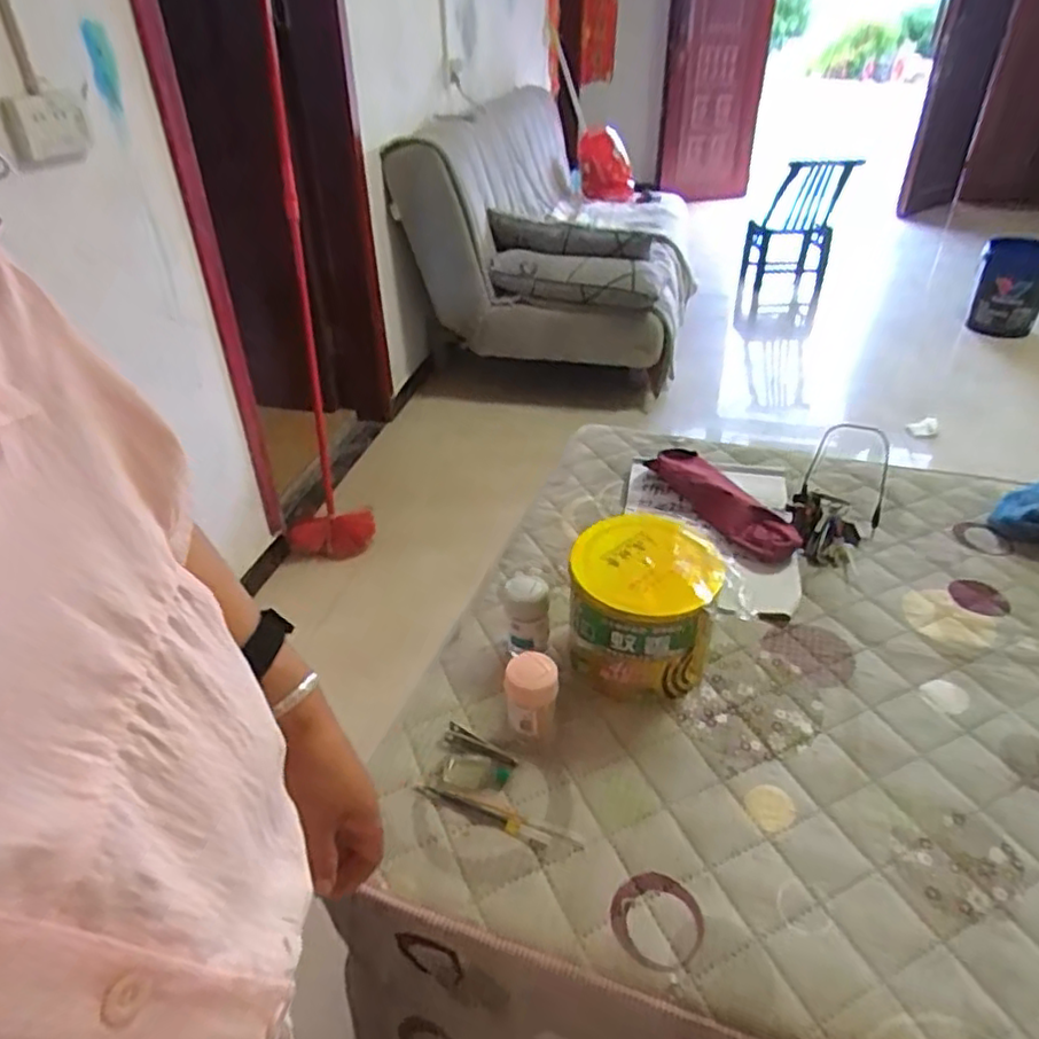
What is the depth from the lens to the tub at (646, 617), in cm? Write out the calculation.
Edges: (646, 513), (646, 694)
Physical size parallel to the image plane ≈ 17.9 cm
Apparent size = 694 - 513 = 181 px
Focal length ≈ 740 px
Distance = focal length · physical size / apparent size = 740 · 17.9 / 181 = 73.2 cm
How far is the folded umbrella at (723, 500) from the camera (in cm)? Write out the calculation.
Edges: (655, 457), (791, 557)
Physical size parallel to the image plane ≈ 21.7 cm
Apparent size = √((791 - 655)² + (557 - 457)²) = 169 px
Distance = focal length · physical size / apparent size = 740 · 21.7 / 169 = 95.0 cm
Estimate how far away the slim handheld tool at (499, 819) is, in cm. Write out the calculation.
Edges: (433, 782), (579, 850)
Physical size parallel to the image plane ≈ 13.3 cm
Apparent size = √((579 - 433)² + (850 - 782)²) = 161 px
Distance = focal length · physical size / apparent size = 740 · 13.3 / 161 = 61.1 cm
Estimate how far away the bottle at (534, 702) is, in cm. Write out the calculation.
Edges: (530, 651), (530, 742)
Physical size parallel to the image plane ≈ 8.2 cm
Apparent size = 742 - 651 = 91 px
Distance = focal length · physical size / apparent size = 740 · 8.2 / 91 = 66.7 cm
